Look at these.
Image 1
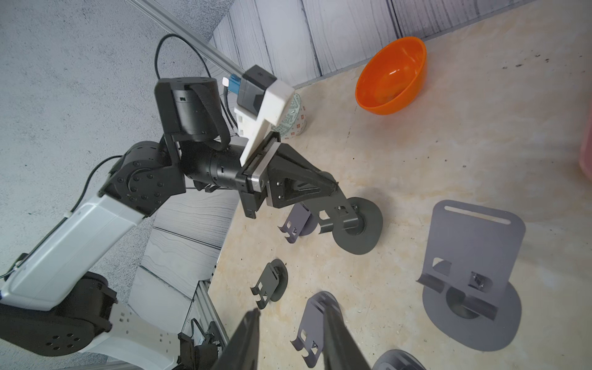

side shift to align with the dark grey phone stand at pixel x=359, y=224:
Right 9.3 cm.
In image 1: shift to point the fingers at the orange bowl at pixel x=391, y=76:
Right 16.9 cm / up 10.1 cm.
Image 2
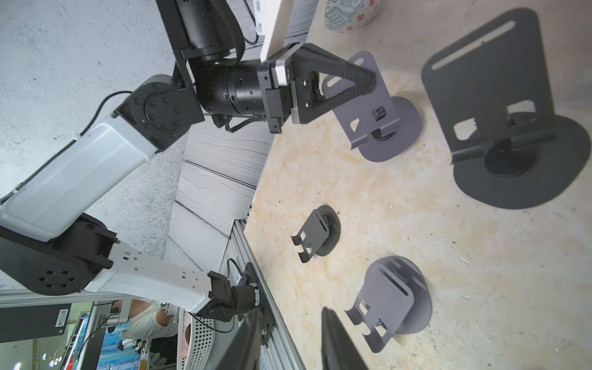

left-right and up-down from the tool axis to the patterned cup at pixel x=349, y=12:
Right 9.1 cm / up 18.8 cm.
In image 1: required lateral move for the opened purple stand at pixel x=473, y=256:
Right.
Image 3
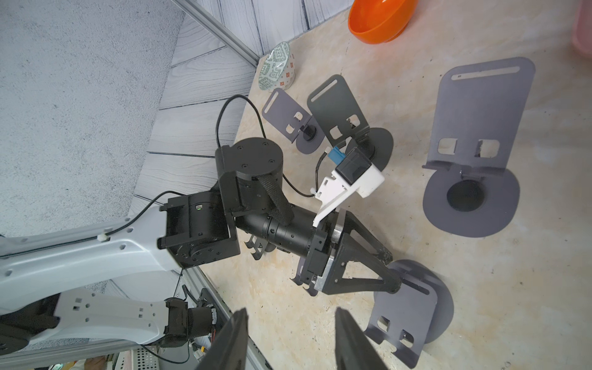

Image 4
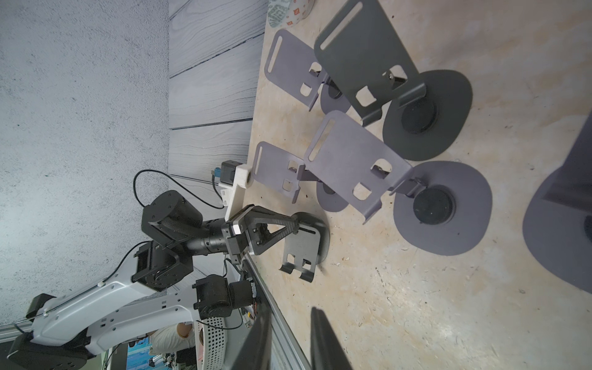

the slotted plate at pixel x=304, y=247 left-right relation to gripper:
Right.
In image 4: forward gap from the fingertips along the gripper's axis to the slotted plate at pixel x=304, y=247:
20.6 cm.
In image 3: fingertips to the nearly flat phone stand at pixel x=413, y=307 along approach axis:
9.6 cm.
